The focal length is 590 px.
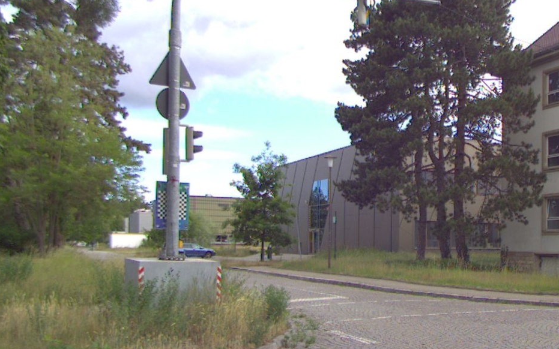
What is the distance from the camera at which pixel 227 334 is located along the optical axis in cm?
818

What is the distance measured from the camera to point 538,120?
3271cm

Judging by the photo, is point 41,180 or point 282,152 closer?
point 41,180

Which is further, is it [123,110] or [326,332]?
[123,110]

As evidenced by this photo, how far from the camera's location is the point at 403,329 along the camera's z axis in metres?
9.38

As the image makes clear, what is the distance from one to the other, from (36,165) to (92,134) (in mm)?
6305

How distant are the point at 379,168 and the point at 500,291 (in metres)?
13.9

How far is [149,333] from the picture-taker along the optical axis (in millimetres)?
8013

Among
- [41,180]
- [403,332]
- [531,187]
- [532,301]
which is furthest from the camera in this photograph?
[41,180]

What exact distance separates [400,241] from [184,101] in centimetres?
3697

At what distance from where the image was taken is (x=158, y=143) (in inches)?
456

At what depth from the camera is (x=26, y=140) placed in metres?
37.9

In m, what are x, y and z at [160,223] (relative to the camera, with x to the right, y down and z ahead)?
(-2.14, 0.89, 11.35)

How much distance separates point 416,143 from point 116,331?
23755 millimetres

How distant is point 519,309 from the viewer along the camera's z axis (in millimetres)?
12188

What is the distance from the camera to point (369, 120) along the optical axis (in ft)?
104

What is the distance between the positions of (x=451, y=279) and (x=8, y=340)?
51.1 ft

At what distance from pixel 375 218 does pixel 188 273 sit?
39.9 m

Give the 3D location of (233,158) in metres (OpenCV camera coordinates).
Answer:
(-2.87, -0.95, 39.79)

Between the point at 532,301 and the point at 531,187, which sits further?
the point at 531,187

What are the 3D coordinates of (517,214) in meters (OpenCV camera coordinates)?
(14.21, 2.21, 33.74)

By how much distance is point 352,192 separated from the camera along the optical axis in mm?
32952

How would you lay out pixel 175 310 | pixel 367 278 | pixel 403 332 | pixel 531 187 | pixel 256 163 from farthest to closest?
pixel 256 163 > pixel 531 187 > pixel 367 278 > pixel 403 332 > pixel 175 310
